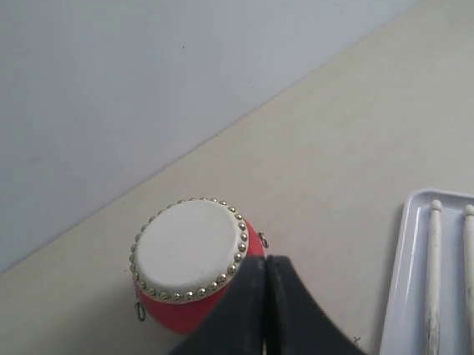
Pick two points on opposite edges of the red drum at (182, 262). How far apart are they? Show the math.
Actual span: about 13.7 cm
Edge pixels: (141, 306), (233, 208)
Span in the image = sqrt((233 - 141)^2 + (306 - 208)^2) = 134 px
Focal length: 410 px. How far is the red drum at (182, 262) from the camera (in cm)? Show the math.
Depth = focal length * actual span / span in the image = 410 * 13.7 / 134 = 41.9 cm
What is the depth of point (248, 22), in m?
0.626
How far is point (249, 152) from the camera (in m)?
0.657
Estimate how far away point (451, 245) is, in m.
0.484
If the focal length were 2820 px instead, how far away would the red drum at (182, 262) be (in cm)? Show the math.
Depth = focal length * actual span / span in the image = 2820 * 13.7 / 134 = 288.3 cm
